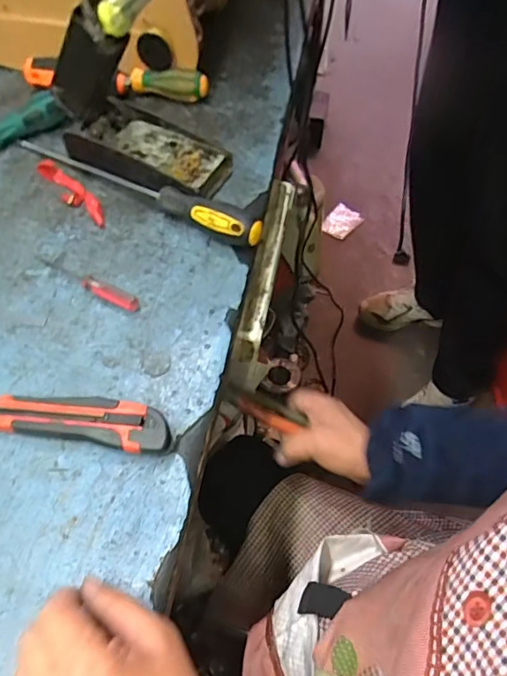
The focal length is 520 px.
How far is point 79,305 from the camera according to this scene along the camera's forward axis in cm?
49.1

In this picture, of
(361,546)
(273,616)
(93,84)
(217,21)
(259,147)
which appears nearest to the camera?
(273,616)

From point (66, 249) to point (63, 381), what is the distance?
0.492 ft

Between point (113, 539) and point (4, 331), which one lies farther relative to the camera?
point (4, 331)

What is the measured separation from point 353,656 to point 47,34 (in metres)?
0.723

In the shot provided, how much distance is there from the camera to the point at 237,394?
56.2 centimetres

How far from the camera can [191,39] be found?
0.656m

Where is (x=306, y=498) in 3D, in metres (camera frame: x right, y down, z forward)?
(0.070, 0.215, 0.645)

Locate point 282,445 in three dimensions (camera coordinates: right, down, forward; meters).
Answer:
(0.032, 0.125, 0.559)

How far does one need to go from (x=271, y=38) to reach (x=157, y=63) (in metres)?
0.172

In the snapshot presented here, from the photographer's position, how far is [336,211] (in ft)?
5.929

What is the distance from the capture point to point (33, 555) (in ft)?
1.128

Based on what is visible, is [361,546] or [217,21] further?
[217,21]

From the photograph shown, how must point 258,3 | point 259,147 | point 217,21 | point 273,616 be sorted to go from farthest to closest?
point 258,3 > point 217,21 > point 259,147 > point 273,616

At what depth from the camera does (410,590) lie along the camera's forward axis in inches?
13.72

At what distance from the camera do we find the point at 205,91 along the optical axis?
2.199 feet

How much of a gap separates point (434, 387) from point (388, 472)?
33.33 inches

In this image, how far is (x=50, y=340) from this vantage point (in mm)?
466

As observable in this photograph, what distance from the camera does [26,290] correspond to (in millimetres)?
498

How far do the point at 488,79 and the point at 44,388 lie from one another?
105.9 centimetres

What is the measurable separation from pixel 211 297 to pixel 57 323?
14.0 centimetres

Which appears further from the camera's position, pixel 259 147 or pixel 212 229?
pixel 259 147

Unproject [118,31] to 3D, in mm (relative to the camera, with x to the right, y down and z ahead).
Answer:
(-114, -242, 507)
